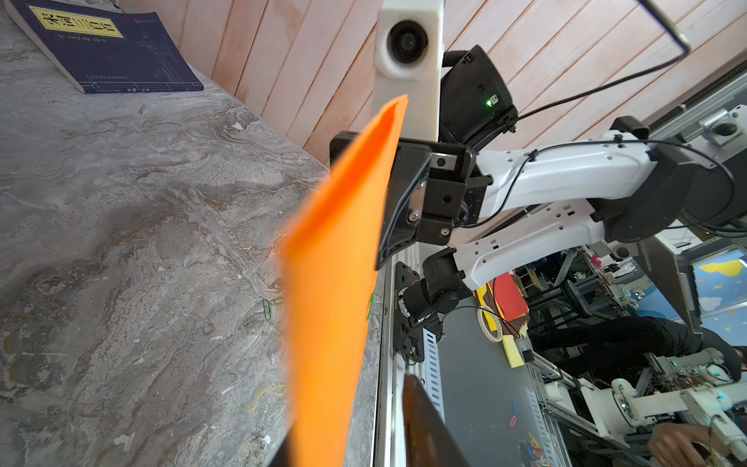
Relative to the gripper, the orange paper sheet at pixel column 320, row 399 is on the left.
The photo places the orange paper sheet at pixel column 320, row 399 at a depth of 58 millimetres.
